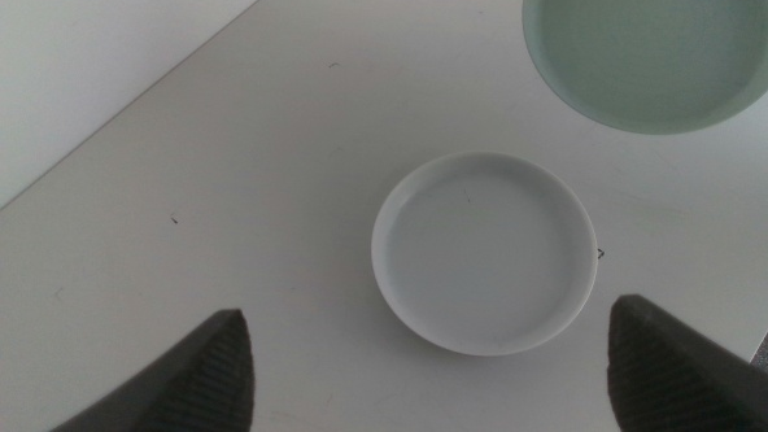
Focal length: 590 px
Query: Tell me the horizontal and vertical moves to align the end effector with the mint green bowl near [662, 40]. Report lengths in millimeters. Format: JSON Use signs: + is right and up.
Result: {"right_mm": 177, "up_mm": 26}
Query: how far ahead along the gripper direction is the mint green bowl
Report lengths in millimeters. Format: JSON
Result: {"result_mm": 343}
